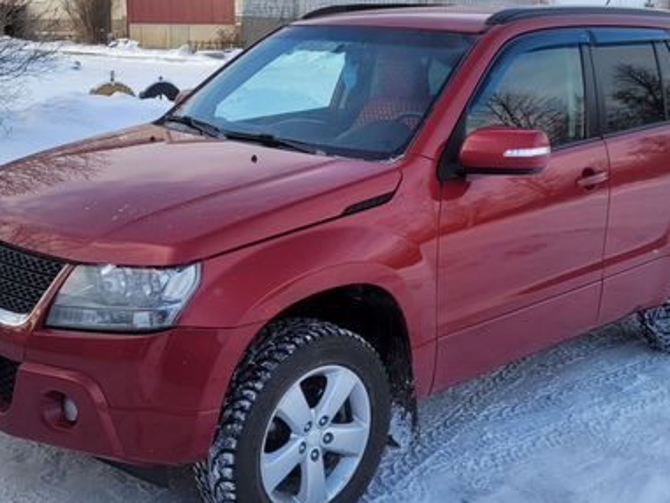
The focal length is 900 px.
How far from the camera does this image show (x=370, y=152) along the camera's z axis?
11.1 feet

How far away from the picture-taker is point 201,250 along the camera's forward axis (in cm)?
275

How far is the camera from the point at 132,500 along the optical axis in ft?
11.0

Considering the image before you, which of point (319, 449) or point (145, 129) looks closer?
point (319, 449)

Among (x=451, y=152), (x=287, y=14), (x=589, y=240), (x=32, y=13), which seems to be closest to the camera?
(x=451, y=152)

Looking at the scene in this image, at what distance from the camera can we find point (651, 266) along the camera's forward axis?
447 centimetres

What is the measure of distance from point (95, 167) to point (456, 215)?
1390mm

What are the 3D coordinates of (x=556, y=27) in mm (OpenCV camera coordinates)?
(991, -1003, 3974)

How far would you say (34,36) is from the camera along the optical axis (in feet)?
33.9

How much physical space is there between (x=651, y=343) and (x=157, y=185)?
3047 mm

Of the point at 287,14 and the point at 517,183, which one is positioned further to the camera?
the point at 287,14

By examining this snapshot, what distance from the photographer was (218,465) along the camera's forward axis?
2892mm

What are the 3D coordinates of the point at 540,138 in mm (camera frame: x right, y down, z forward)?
(755, -416, 3276)

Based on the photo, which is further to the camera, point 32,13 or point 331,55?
point 32,13

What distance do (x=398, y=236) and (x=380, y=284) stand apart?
0.60 feet

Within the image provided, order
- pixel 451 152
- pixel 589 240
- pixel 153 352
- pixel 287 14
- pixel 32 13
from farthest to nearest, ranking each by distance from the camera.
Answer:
pixel 287 14, pixel 32 13, pixel 589 240, pixel 451 152, pixel 153 352

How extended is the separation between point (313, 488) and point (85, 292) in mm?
1023

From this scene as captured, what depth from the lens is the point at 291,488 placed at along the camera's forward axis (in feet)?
10.4

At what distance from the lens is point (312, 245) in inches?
116

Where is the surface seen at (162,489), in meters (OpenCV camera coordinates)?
(-0.66, 0.91, 3.49)

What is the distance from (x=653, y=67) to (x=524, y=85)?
112 centimetres

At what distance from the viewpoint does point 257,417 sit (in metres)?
2.88

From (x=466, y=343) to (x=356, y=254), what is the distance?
0.77 meters
